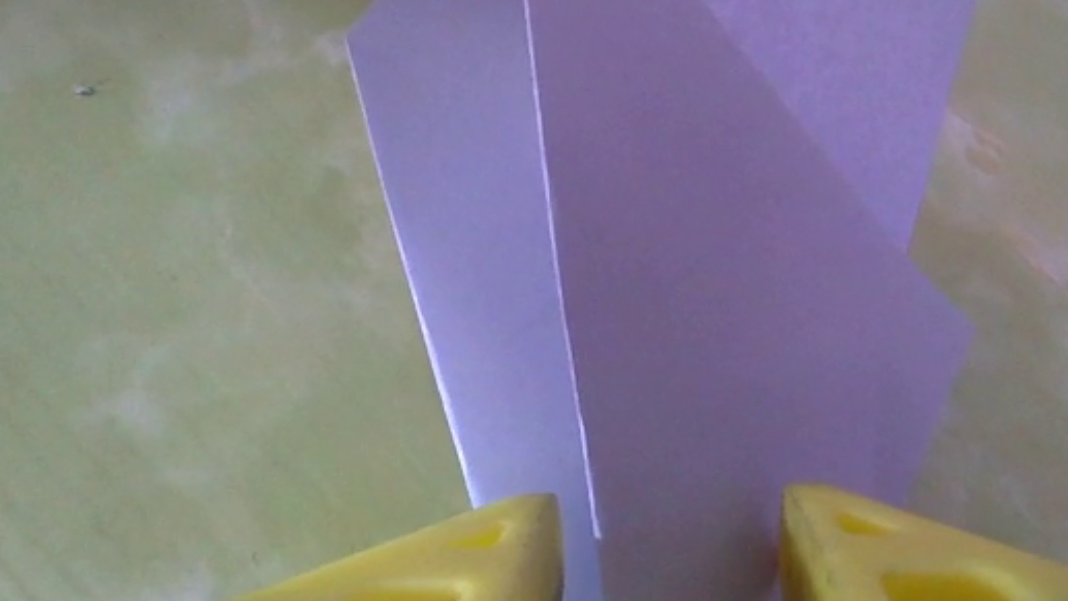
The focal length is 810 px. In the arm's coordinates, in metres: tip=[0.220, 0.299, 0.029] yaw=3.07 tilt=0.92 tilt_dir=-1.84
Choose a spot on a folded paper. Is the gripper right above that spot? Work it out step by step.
Folded paper: at (732, 234)
Going straight down, the gripper lands at: (669, 527)
Offset right in the image ≈ 0.008 m
Offset up in the image ≈ 0.036 m
Image right, in the arm's axes = (cos(yaw), sin(yaw)) = (cos(3.07), sin(3.07)) = (-0.997, 0.072)
Image up, in the arm's axes = (-sin(yaw), cos(yaw)) = (-0.072, -0.997)
Move = offset right × image right + offset up × image up = 0.008 × (-0.997, 0.072) + 0.036 × (-0.072, -0.997) = (-0.011, -0.035) m
Target = tip + move = (0.220, 0.299) + (-0.011, -0.035) = (0.209, 0.264) m
Length of the move = √((-0.011)² + (-0.035)²) = 0.037 m
Lined up (within 0.02 m)? 0.037 ≥ 0.02, so no
